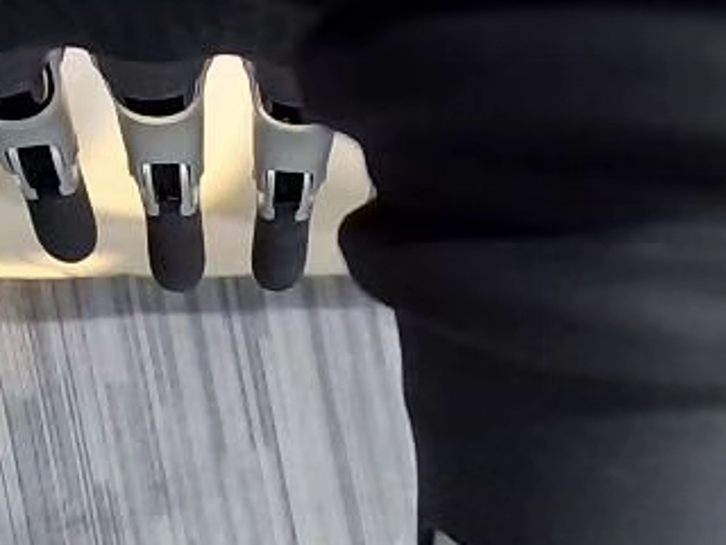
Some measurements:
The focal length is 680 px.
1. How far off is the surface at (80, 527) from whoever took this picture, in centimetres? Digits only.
62.1
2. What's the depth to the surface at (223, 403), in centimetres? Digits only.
74.6
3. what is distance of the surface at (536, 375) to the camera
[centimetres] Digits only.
6.4
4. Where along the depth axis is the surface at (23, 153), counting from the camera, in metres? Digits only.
0.144
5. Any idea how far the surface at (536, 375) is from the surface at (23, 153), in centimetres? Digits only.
12.3
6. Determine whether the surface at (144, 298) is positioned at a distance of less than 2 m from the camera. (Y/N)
Y
